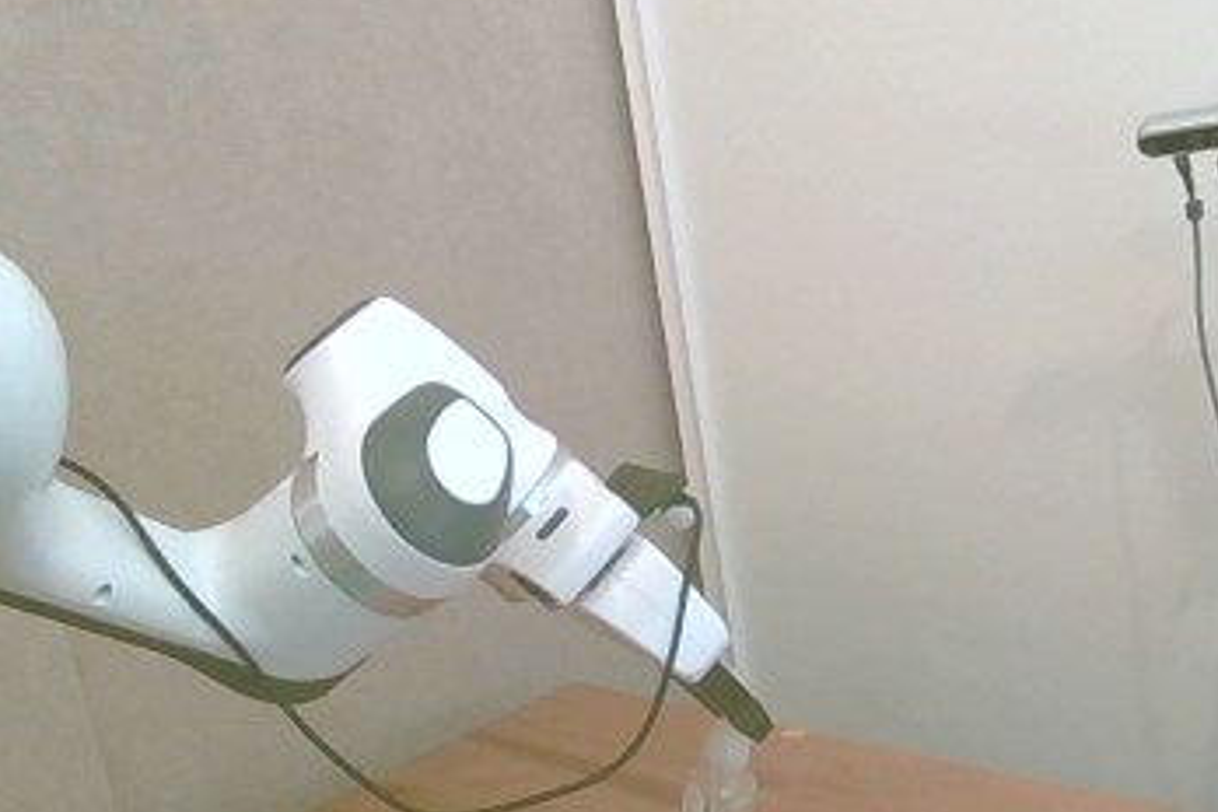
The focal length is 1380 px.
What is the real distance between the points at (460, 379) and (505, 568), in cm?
10.4
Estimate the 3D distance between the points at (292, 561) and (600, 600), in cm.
15.4
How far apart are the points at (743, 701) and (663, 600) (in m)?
0.144
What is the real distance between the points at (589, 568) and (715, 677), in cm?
14.6
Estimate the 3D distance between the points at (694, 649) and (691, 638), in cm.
0.6
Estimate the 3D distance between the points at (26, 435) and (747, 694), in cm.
45.1
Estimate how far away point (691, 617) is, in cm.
73.3
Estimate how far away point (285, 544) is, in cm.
65.6
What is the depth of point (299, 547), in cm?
65.2
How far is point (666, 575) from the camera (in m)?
0.727
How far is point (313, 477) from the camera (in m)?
0.654
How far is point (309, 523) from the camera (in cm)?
64.8
